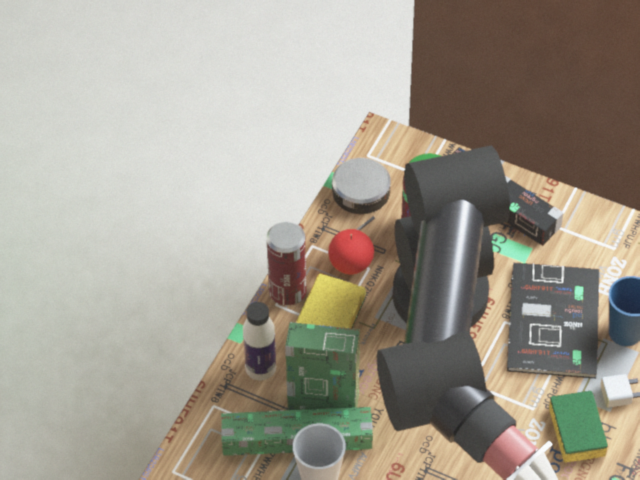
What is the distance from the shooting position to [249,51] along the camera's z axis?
404.3cm

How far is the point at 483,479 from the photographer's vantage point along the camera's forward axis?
2.66 metres

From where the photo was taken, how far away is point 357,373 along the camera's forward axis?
265.0 centimetres

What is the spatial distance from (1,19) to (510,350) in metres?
1.73

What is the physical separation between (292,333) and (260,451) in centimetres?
18.3

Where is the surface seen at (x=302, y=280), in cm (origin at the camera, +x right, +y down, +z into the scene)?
(-2.4, 5.6, 279.1)

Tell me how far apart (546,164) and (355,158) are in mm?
430

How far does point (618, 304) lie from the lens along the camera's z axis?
9.110 feet

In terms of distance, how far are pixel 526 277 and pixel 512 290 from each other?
0.101 ft

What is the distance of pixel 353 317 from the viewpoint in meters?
2.79

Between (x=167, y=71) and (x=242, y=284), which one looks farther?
(x=167, y=71)

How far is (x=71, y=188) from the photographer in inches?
151.05

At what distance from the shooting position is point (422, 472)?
266.3 centimetres

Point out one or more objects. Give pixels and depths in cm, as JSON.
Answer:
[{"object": "cup", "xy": [319, 452], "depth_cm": 265.4}, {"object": "box", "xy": [322, 366], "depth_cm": 261.5}]

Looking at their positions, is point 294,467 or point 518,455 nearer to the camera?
point 518,455

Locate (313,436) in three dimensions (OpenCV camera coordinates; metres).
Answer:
(-0.009, 0.257, 2.628)

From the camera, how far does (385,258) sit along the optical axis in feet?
9.43

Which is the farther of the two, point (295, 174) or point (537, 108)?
point (295, 174)
